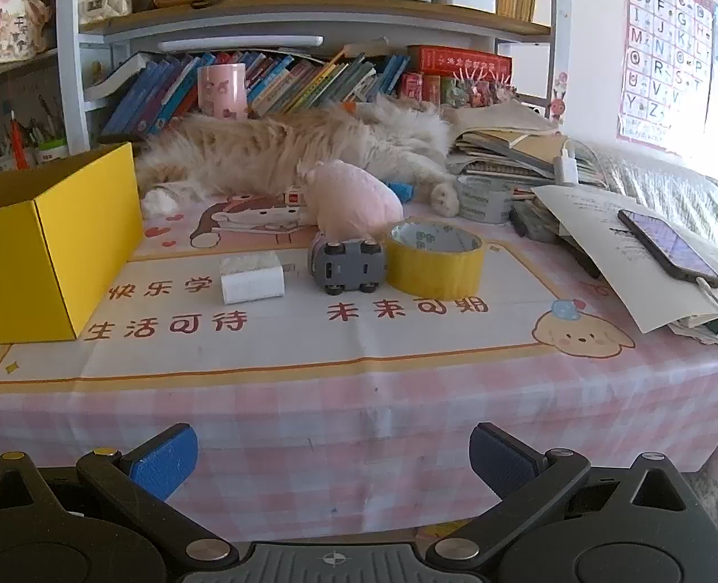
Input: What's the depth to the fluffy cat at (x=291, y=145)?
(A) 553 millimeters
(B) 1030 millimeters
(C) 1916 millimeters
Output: (A)
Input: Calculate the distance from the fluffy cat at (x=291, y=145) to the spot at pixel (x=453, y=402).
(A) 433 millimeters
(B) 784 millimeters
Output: (A)
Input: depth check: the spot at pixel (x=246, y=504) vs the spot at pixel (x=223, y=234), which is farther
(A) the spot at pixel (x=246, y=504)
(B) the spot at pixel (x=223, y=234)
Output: (B)
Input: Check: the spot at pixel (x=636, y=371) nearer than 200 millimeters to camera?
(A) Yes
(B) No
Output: (B)
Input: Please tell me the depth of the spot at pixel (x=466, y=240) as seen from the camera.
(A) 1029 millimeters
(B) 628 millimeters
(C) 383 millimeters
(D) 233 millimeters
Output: (C)
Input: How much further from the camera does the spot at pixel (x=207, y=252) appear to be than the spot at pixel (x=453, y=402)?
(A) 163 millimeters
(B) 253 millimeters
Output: (A)
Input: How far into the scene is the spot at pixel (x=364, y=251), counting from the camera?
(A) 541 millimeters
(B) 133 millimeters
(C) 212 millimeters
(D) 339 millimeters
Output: (D)
